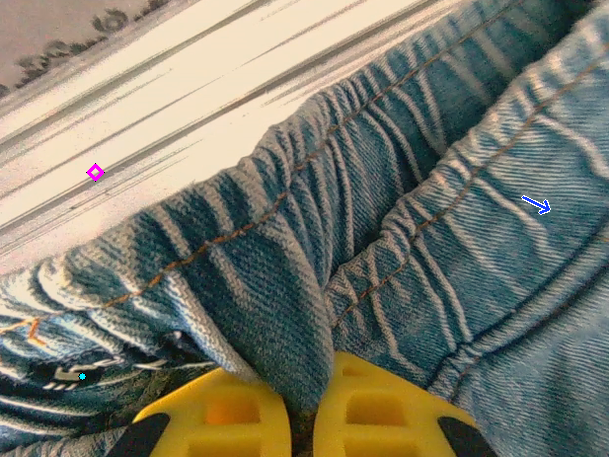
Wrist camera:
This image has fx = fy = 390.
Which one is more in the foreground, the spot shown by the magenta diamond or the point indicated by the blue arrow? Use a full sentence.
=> Out of the spot shown by the magenta diamond and the point indicated by the blue arrow, closest to the camera is the point indicated by the blue arrow.
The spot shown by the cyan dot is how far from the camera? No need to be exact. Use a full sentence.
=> Relative to the camera, the spot shown by the cyan dot sits at a depth of 9cm.
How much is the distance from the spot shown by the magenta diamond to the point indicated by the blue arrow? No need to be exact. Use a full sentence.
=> The Euclidean distance from the spot shown by the magenta diamond to the point indicated by the blue arrow measures 15cm.
